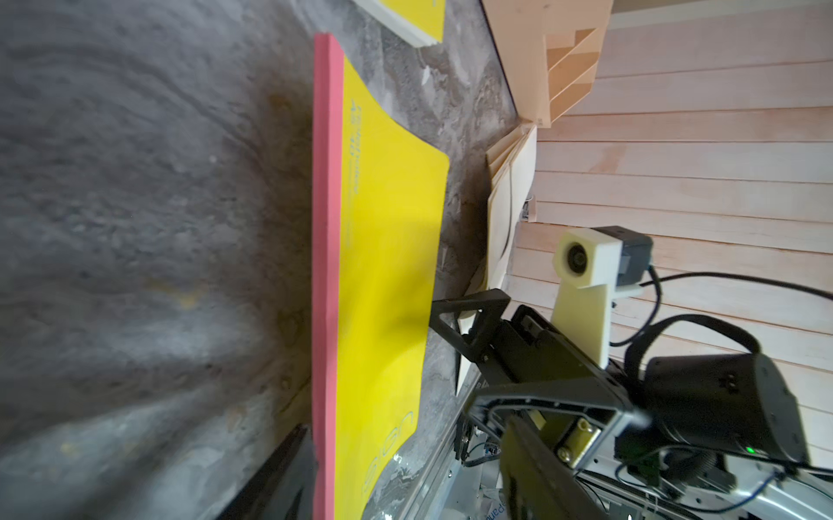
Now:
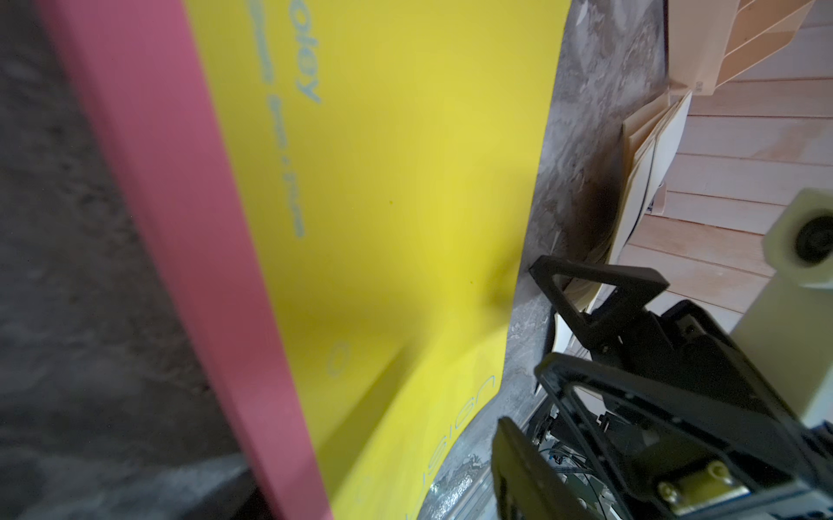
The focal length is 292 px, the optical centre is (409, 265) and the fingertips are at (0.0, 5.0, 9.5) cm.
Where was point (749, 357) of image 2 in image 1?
[566, 336]
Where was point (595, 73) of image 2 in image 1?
[450, 118]
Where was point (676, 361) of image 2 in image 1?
[534, 354]
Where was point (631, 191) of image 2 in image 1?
[492, 210]
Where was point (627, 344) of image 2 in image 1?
[498, 349]
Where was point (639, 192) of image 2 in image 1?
[504, 208]
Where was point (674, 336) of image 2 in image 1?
[524, 333]
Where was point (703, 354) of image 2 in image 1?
[546, 343]
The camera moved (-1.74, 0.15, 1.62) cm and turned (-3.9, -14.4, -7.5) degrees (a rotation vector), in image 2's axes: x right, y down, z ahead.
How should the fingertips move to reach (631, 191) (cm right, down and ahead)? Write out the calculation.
Match in image 1: (492, 210)
Lens distortion: small
Corrected for the turn = (492, 210) rotated by (3.9, 14.4, 7.5) degrees = (590, 199)
Shift in x = 590 - 631 = -41 px
Pixels from centre = 590 - 409 = 181 px
Depth = (focal length · move right - pixels from centre · move ahead) / shift = (292 · (-1.74) - 181 · 1.62) / (-41) = (-508.08 - 293.22) / (-41) = -801.3 / (-41) = 19.5 cm
Right of the camera ≈ 14.9 cm
Down from the camera ≈ -4.7 cm
Offset = (right, down, depth) - fingertips = (14.9, -4.7, 19.5) - (0.0, 5.0, 9.5) = (14.9, -9.7, 10.0) cm
Would closing now pinch that exact spot? no
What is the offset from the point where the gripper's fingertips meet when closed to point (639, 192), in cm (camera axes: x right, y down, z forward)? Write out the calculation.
Match in image 1: (504, 208)
Lens distortion: small
Corrected for the turn = (504, 208) rotated by (3.9, 14.4, 7.5) degrees = (606, 198)
Shift in x = 606 - 639 = -33 px
Pixels from centre = 606 - 409 = 197 px
Depth = (focal length · move right - pixels from centre · move ahead) / shift = (292 · (-1.74) - 197 · 1.62) / (-33) = (-508.08 - 319.14) / (-33) = -827.22 / (-33) = 25.1 cm
Right of the camera ≈ 19.9 cm
Down from the camera ≈ -6.0 cm
Offset = (right, down, depth) - fingertips = (19.9, -6.0, 25.1) - (0.0, 5.0, 9.5) = (19.9, -11.0, 15.6) cm
Would closing now pinch that exact spot? no
